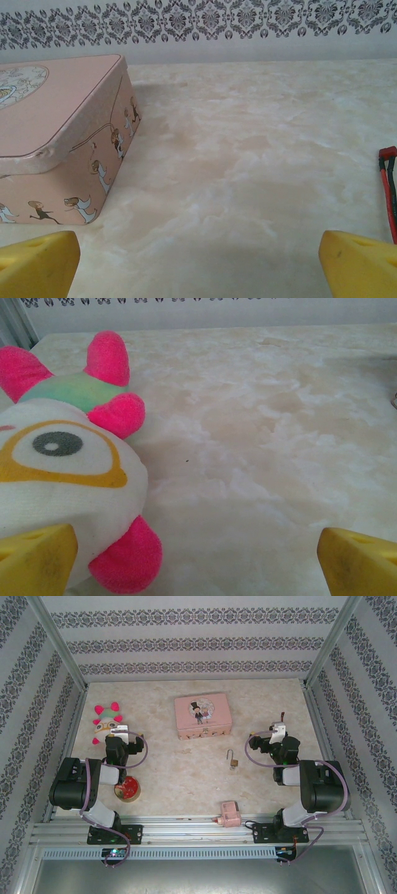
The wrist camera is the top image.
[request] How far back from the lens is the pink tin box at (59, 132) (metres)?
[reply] 0.174
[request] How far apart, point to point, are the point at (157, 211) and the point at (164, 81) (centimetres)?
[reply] 25.6
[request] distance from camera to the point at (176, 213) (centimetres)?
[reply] 21.5
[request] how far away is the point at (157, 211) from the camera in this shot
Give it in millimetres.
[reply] 218
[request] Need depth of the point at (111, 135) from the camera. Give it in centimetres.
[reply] 24.5
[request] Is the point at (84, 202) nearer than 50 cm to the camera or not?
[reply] yes
